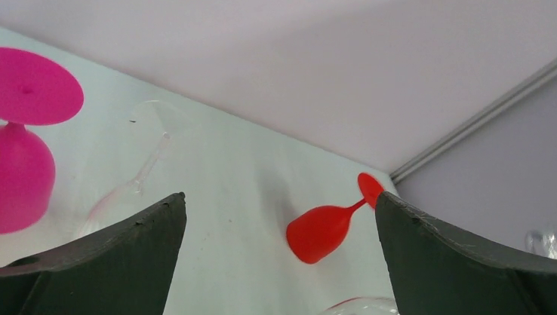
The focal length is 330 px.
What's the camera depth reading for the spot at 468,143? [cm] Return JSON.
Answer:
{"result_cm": 85.5}
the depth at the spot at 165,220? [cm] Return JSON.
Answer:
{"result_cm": 12.4}
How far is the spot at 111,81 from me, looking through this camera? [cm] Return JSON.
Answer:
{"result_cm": 51.3}
